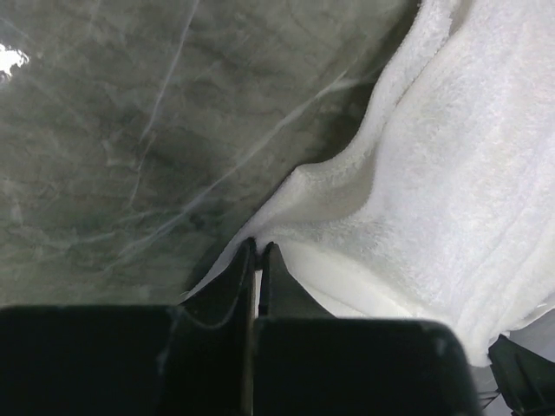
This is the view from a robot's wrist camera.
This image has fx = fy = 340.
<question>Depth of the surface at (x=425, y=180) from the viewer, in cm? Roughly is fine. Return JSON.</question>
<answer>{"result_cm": 17}</answer>
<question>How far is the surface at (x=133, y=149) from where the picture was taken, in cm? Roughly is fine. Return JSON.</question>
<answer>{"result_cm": 11}</answer>
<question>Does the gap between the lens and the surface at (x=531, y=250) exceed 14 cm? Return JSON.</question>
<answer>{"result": true}</answer>
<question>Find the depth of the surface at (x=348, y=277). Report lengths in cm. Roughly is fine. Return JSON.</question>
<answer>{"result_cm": 18}</answer>
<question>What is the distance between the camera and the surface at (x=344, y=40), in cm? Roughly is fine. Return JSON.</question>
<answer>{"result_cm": 12}</answer>
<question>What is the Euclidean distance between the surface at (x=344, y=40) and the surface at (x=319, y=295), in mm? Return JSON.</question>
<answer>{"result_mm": 121}</answer>
